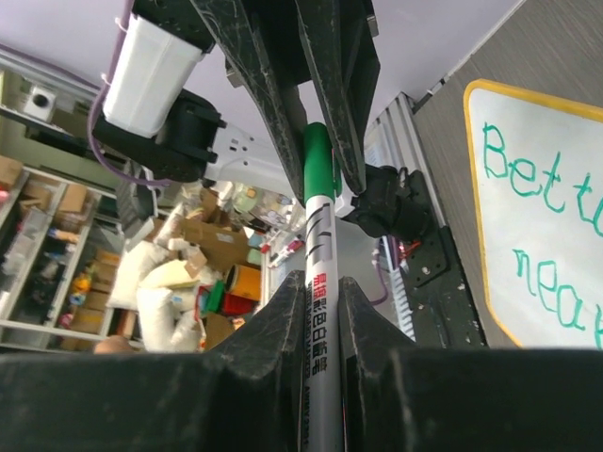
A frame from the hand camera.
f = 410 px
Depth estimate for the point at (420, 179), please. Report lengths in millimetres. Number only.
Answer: 661
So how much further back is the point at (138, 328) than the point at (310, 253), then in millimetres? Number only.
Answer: 3728
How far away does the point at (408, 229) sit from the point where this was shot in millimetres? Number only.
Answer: 601
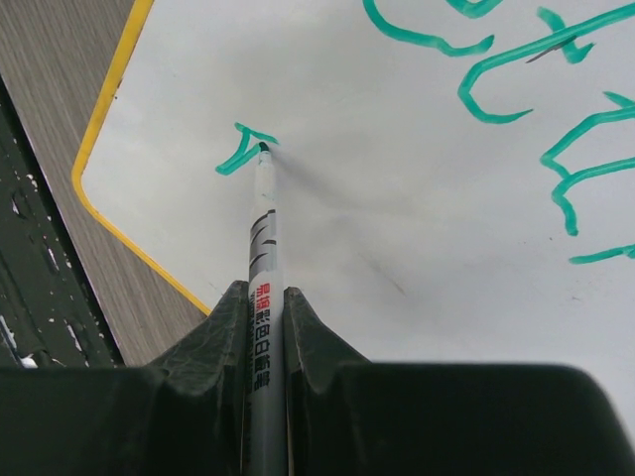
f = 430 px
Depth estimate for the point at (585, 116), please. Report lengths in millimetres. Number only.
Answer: 121
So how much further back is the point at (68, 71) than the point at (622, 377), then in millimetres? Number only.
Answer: 83
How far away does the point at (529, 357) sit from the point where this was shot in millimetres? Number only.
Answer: 184
